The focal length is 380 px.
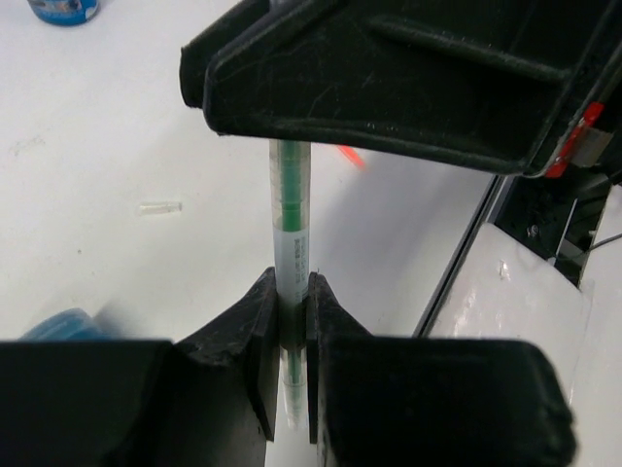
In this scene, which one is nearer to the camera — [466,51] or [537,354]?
[537,354]

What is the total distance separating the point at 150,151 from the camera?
35.9 centimetres

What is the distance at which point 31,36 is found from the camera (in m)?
0.38

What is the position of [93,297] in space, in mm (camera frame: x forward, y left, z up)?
(306, 176, -49)

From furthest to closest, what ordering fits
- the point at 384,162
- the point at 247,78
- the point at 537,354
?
the point at 384,162 → the point at 247,78 → the point at 537,354

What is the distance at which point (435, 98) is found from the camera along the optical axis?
0.309ft

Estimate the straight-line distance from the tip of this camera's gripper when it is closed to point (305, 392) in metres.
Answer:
0.04

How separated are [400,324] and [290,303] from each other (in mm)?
254

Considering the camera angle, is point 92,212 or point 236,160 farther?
point 236,160

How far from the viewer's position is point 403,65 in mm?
88

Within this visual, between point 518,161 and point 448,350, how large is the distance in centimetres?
8.4

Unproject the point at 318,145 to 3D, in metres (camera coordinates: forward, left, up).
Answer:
(0.397, -0.008, 0.095)

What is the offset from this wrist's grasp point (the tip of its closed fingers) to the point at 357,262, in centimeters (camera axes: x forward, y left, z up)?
(21.3, -5.0, -0.7)

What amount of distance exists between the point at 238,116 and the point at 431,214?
1.135ft

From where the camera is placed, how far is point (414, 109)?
0.309 feet

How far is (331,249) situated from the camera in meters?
0.36

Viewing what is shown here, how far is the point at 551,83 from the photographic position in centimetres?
8.9

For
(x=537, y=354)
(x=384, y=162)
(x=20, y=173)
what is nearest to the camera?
(x=537, y=354)

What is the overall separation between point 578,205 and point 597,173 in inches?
3.06

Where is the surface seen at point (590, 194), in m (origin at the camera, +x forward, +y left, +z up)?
(0.450, -0.333, 0.051)

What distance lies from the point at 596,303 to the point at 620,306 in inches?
1.21

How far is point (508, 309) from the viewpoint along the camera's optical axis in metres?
0.37

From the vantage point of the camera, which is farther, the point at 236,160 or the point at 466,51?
the point at 236,160

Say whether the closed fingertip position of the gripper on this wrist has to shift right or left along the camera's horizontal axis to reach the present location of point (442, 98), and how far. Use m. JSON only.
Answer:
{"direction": "right", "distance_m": 0.039}

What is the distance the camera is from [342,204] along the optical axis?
1.247 ft

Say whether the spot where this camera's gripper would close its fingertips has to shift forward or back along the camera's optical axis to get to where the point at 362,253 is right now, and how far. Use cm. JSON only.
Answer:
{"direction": "forward", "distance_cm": 21.7}

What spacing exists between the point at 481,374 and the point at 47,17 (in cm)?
49.7
